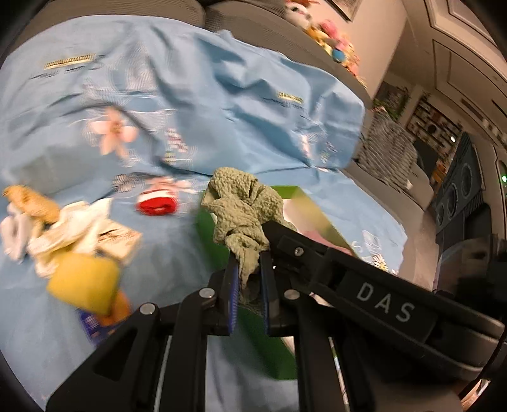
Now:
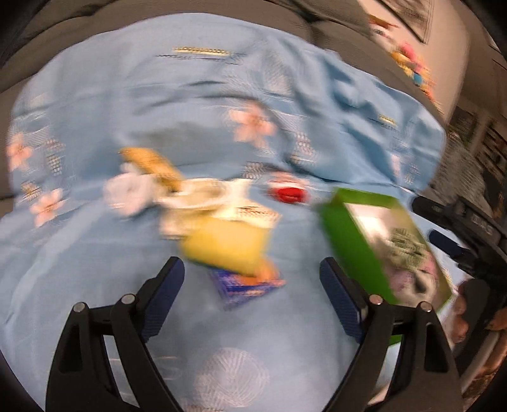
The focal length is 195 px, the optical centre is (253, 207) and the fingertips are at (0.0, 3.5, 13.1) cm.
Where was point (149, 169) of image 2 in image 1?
[21, 208]
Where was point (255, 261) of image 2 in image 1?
[106, 298]
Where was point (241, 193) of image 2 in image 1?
[105, 215]
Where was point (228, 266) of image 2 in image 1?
[85, 307]
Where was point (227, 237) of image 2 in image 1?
[77, 276]
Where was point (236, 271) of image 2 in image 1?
[93, 311]
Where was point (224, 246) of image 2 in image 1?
[75, 287]
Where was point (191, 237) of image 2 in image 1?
[52, 279]
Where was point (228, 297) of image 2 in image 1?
[93, 339]
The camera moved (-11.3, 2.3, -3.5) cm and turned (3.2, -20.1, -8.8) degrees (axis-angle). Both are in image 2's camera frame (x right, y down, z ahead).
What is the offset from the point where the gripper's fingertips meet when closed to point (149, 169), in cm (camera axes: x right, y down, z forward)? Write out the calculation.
Match in image 1: (21, 208)
Lens distortion: too large to triangulate
Depth by eye ≈ 26.5 cm
Right of the camera ≈ -16.1 cm
Down from the camera ≈ -5.8 cm
Offset = (right, down, depth) − fingertips = (-16.1, -5.8, 26.5) − (0.0, 3.5, 13.1) = (-16.1, -9.3, 13.4) cm
Between the fingers? no
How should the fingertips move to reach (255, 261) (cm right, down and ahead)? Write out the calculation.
Match in image 1: (106, 298)
Lens distortion: too large to triangulate
Depth by eye ≈ 21.1 cm
Right of the camera ≈ 0.2 cm
Down from the camera ≈ 6.1 cm
Offset = (right, down, depth) − fingertips = (0.2, 6.1, 21.1) − (0.0, 3.5, 13.1) = (0.2, 2.6, 8.0) cm
Between the fingers? no
